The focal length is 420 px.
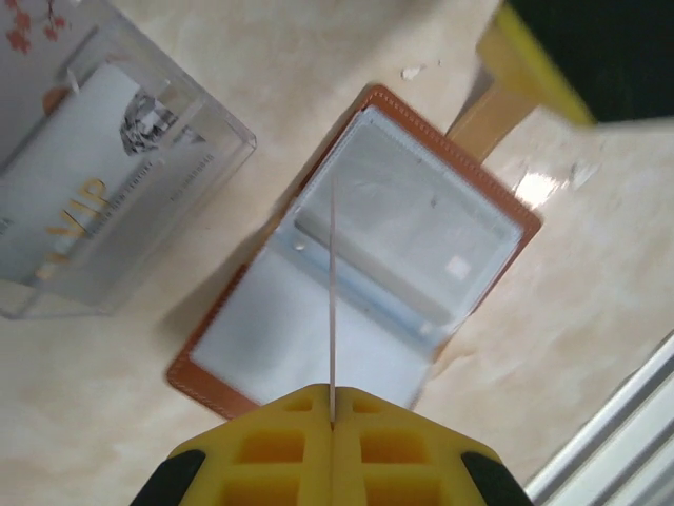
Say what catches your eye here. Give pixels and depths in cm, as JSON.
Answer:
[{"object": "VIP card", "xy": [84, 211], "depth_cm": 15.2}]

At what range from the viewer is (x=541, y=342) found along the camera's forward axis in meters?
0.21

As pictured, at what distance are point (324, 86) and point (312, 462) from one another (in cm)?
16.2

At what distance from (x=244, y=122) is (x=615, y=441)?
25.4 cm

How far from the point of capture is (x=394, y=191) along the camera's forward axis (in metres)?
0.18

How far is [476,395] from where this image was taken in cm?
21.3

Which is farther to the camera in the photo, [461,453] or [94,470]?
[94,470]

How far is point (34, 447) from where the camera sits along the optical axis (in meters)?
0.19

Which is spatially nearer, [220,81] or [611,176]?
[220,81]

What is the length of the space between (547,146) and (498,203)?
3.9 cm

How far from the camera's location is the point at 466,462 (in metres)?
0.06

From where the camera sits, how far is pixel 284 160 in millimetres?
186

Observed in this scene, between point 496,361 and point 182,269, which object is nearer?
point 182,269

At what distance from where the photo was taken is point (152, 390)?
19.5 cm

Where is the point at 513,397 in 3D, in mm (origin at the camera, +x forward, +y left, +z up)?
(216, -96, -74)

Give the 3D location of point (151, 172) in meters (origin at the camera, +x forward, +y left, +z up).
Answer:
(0.160, 0.069, 0.033)

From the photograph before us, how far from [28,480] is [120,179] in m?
0.15

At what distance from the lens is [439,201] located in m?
0.19
